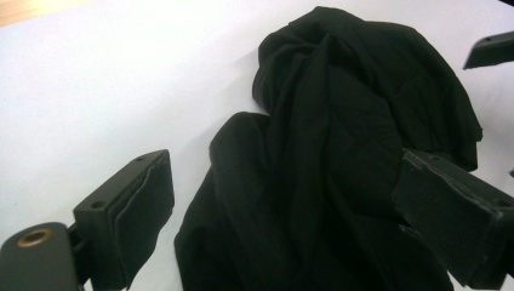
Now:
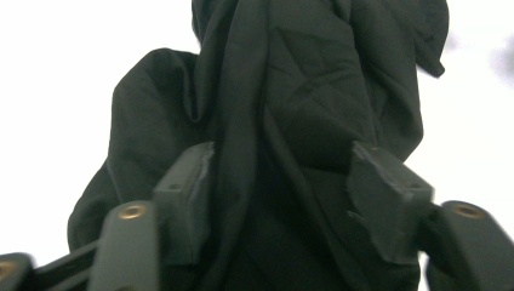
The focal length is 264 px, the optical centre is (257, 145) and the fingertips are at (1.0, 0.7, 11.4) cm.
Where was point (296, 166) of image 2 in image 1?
[352, 214]
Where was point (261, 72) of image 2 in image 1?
[324, 136]
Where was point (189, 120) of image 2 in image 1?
[266, 171]
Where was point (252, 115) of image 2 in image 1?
[319, 173]
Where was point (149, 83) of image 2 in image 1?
[236, 140]
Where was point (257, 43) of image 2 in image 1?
[321, 114]
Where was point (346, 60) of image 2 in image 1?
[384, 125]
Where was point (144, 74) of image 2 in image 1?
[232, 133]
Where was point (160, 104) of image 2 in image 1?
[245, 157]
